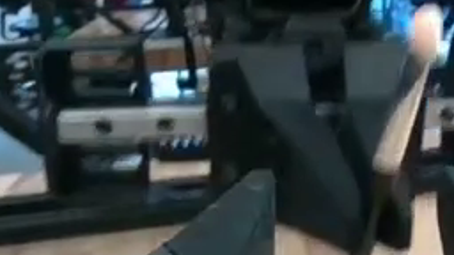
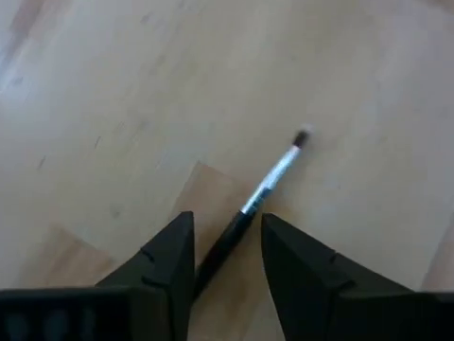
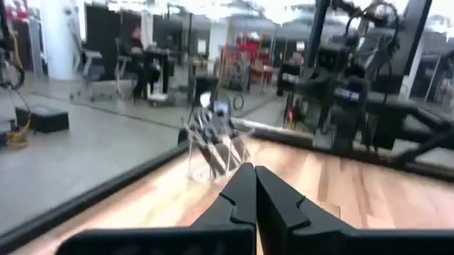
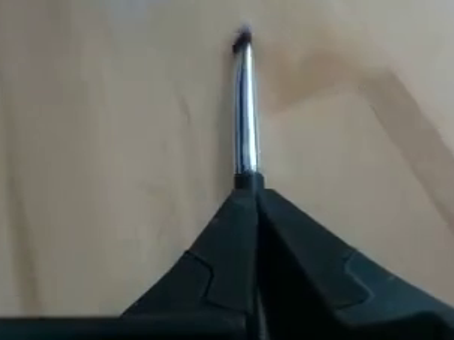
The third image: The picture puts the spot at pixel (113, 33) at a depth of 4.026 meters.
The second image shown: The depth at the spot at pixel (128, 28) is 0.122 meters.
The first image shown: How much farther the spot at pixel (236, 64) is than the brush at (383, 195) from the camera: 0.054 meters.
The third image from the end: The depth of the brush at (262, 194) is 0.109 meters.
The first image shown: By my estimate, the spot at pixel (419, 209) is 0.532 meters from the camera.
